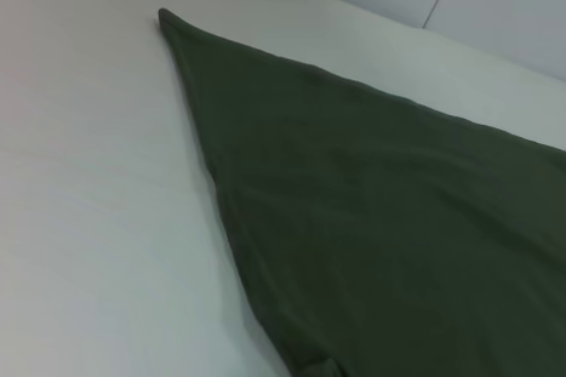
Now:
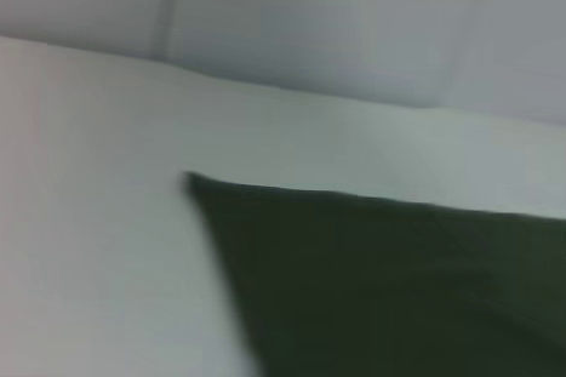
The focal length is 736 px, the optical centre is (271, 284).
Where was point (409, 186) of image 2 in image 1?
[391, 83]
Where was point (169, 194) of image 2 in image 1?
[142, 28]
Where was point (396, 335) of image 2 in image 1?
[359, 192]
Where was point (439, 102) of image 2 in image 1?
[431, 25]
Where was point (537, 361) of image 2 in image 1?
[495, 243]
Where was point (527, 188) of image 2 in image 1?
[507, 113]
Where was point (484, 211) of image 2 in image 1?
[462, 119]
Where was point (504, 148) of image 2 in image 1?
[489, 77]
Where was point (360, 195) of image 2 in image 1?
[341, 77]
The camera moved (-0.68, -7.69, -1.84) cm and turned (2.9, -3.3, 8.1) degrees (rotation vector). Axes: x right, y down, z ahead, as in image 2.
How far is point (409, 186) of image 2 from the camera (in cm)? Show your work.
In image 1: (391, 83)
Lens distortion: small
With the camera's turn undone = (391, 83) rotated by (-2.9, 3.3, -8.1) degrees = (406, 103)
Parallax in y = 103 - 186 = -83 px
Pixels from centre = 103 - 284 = -181 px
Depth = (focal length · move down - pixels from centre · move ahead) / parallax = (736 · (-7.69) - (-181) · (-1.84)) / (-83) = (-5659.84 - 333.04) / (-83) = -5992.88 / (-83) = 72.2 cm
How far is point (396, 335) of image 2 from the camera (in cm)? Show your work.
In image 1: (359, 192)
Lens distortion: small
With the camera's turn undone = (359, 192) rotated by (-2.9, 3.3, -8.1) degrees = (390, 214)
Parallax in y = 214 - 335 = -121 px
Pixels from centre = 214 - 284 = -70 px
Depth = (focal length · move down - pixels from centre · move ahead) / parallax = (736 · (-7.69) - (-70) · (-1.84)) / (-121) = (-5659.84 - 128.8) / (-121) = -5788.64 / (-121) = 47.8 cm
